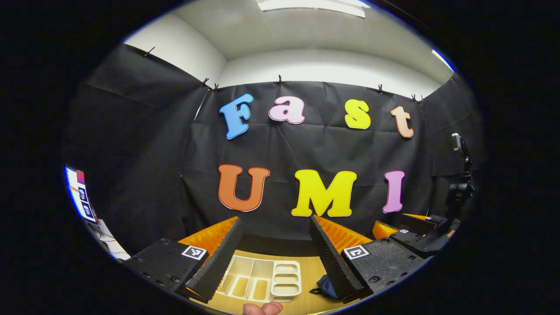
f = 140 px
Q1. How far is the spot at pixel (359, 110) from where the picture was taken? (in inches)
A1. Roughly 27.4 in.

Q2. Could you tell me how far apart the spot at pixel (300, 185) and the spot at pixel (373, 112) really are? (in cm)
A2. The distance is about 68.8 cm.

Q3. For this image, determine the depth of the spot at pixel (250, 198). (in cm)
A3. 68.8 cm.

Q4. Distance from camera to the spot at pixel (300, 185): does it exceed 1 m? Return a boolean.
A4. False

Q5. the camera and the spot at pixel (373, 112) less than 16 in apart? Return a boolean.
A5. False

